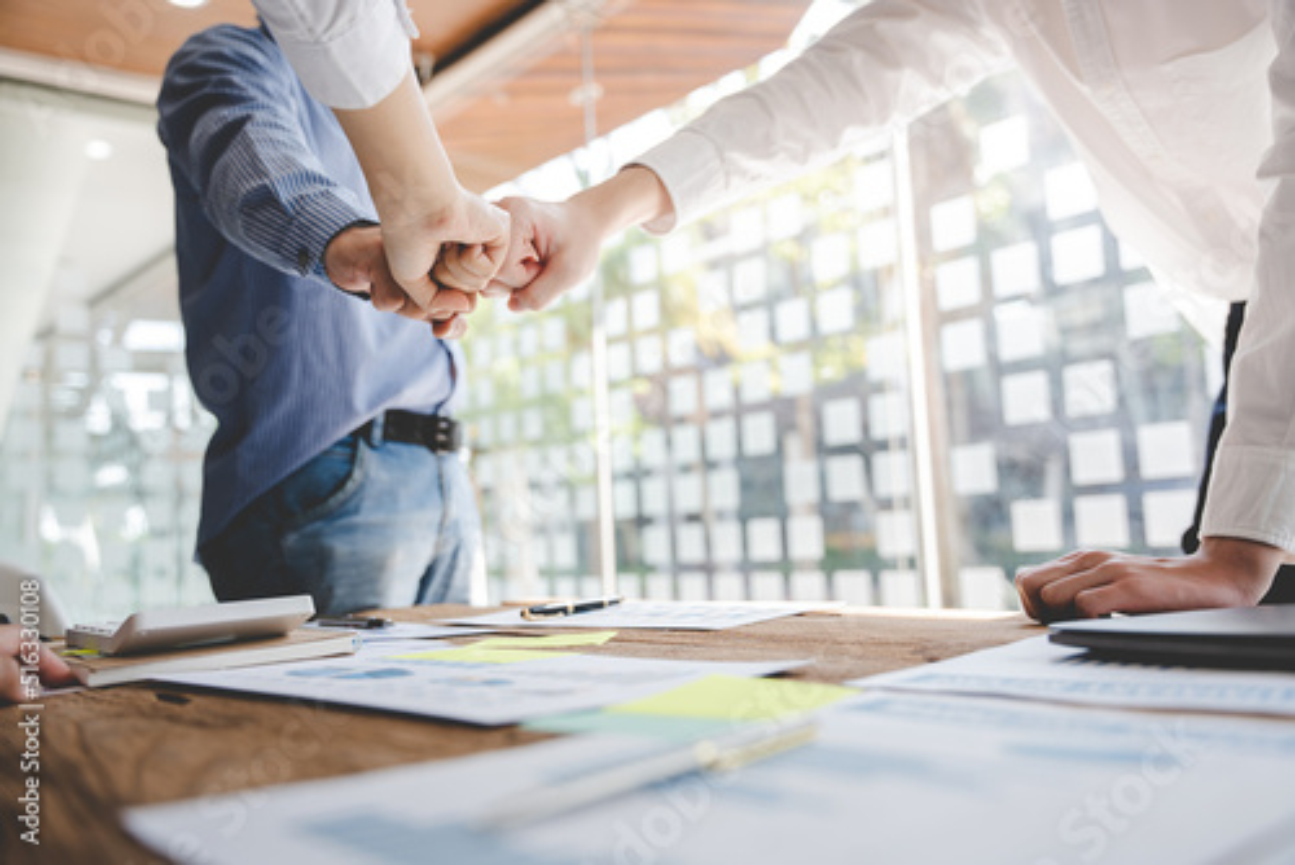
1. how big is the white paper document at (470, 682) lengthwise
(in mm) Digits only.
296
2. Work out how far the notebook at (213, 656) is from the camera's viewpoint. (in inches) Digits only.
25.6
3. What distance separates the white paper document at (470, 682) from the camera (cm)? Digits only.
54.9
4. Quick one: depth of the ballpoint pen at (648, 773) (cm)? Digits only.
37.4
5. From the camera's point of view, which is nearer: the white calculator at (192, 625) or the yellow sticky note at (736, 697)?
yellow sticky note
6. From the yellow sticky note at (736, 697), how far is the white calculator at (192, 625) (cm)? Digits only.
36.6
